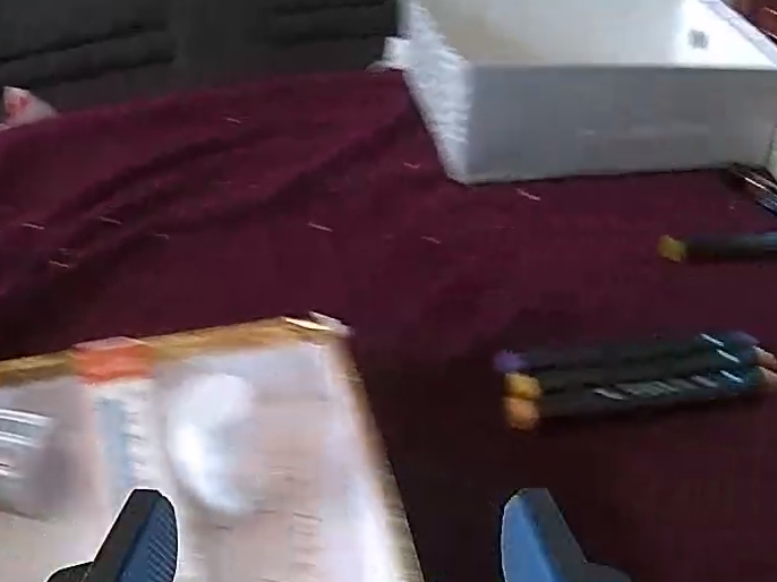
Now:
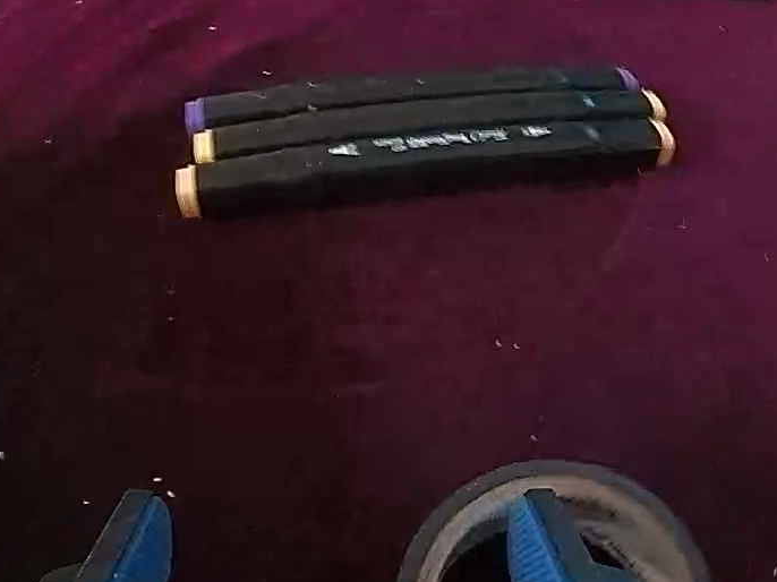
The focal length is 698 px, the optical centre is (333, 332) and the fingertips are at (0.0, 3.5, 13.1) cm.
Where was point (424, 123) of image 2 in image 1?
[643, 375]
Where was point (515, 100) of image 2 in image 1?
[690, 358]
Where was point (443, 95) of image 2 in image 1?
[652, 356]
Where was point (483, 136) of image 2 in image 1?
[676, 384]
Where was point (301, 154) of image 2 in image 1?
[580, 393]
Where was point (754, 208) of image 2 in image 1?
out of view
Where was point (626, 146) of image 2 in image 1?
[756, 388]
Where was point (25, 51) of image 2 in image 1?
[345, 288]
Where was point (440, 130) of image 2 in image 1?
[652, 379]
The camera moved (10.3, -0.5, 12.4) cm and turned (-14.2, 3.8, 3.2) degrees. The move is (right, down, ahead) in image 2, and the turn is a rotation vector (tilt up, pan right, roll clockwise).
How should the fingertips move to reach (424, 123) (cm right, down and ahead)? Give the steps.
Same point in image 1: (643, 375)
Lens distortion: too large to triangulate
Depth ≈ 18.3 cm
Right of the camera ≈ 2.5 cm
Down from the camera ≈ -5.7 cm
Offset = (right, down, depth) − fingertips = (2.5, -5.7, 18.3) − (0.0, 3.5, 13.1) = (2.5, -9.2, 5.2) cm
Is that point where the fingertips would close? no
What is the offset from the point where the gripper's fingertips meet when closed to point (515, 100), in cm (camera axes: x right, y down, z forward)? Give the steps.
Same point in image 1: (690, 358)
Lens distortion: too large to triangulate
Depth ≈ 18.9 cm
Right of the camera ≈ 5.3 cm
Down from the camera ≈ -6.7 cm
Offset = (right, down, depth) − fingertips = (5.3, -6.7, 18.9) − (0.0, 3.5, 13.1) = (5.3, -10.2, 5.8) cm
Is that point where the fingertips would close? no
